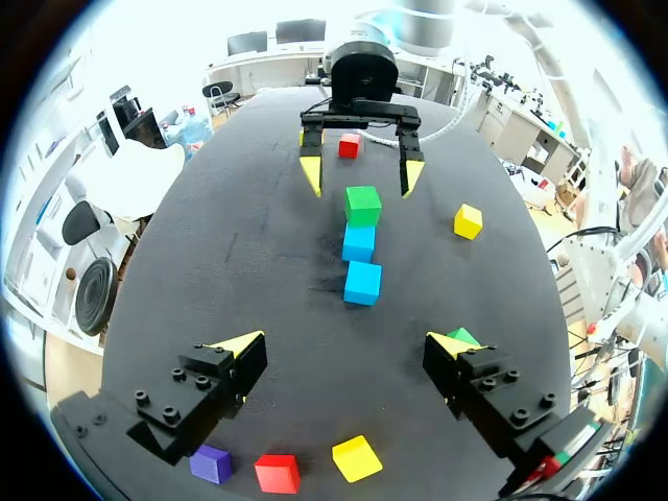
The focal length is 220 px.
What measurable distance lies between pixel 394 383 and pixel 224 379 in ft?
0.530

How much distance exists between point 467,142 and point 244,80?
3331 mm

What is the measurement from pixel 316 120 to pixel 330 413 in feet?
0.955

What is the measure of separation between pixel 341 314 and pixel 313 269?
5.7 cm

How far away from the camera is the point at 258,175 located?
305 millimetres

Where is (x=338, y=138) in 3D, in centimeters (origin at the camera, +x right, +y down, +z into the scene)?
(-1.1, -22.0, 37.2)

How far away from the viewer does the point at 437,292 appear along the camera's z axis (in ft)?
0.735

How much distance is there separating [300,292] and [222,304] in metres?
0.085

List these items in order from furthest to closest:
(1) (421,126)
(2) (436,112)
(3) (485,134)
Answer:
(3) (485,134)
(2) (436,112)
(1) (421,126)

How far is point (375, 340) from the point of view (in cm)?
19.5

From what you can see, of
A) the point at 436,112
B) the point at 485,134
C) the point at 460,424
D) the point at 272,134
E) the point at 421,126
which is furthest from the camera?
the point at 485,134

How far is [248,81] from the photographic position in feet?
7.219

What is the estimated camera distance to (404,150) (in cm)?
21.0

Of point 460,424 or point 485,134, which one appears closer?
point 460,424

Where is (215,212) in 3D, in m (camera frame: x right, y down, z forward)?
(-0.178, -0.059, 0.263)

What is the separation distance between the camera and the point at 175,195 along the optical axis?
0.279 metres

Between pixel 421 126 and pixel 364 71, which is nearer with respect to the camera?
pixel 364 71

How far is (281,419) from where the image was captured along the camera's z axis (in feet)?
0.490

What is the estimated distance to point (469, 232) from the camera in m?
0.257

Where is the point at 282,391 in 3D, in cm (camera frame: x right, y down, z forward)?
(-5.5, 12.2, 16.4)

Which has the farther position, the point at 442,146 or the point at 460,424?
the point at 442,146

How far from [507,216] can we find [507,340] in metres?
0.222

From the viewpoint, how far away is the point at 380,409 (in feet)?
0.526
